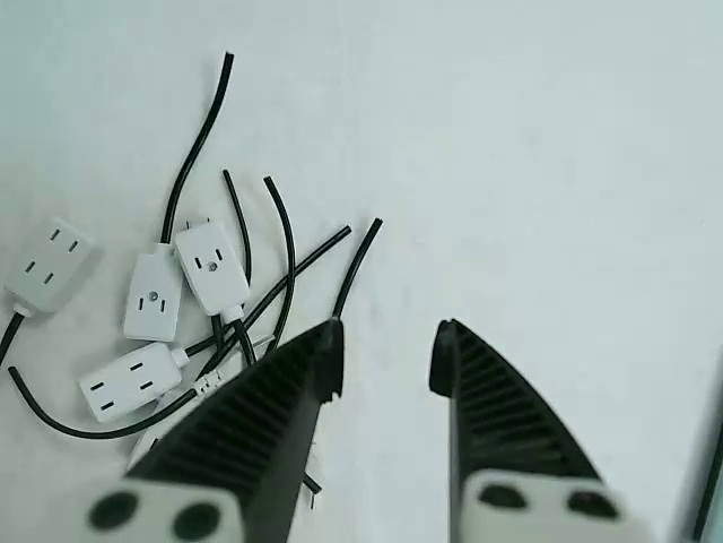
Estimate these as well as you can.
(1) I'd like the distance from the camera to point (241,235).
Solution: Approx. 12.7 inches.
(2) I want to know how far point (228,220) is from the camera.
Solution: Approx. 12.7 inches.
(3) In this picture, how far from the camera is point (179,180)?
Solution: Approx. 12.5 inches.
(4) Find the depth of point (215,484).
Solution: Approx. 3.2 inches.
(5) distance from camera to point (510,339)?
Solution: Approx. 13.2 inches.
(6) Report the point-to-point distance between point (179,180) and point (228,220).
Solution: Approx. 1.5 inches.
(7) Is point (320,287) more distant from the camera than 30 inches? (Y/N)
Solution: N.
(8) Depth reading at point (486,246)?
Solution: Approx. 13.4 inches.
